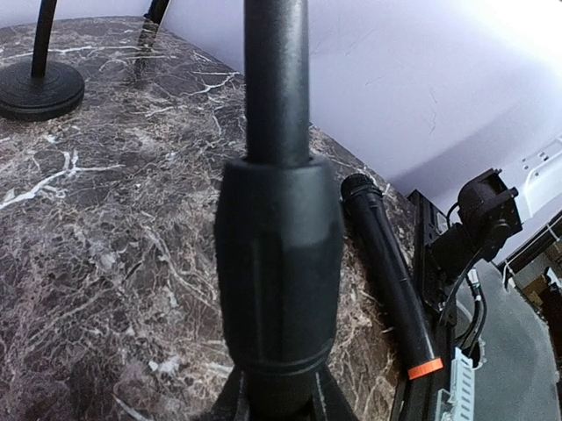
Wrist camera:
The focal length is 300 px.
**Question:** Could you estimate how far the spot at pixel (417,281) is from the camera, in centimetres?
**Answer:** 34.1 centimetres

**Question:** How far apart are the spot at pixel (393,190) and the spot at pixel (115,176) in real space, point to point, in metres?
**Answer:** 0.436 metres

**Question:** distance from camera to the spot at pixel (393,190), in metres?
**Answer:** 0.498 metres

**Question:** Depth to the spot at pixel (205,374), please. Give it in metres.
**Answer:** 0.162 metres

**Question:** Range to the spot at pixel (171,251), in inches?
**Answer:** 8.3 inches

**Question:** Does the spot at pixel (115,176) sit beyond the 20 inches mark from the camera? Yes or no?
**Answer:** no

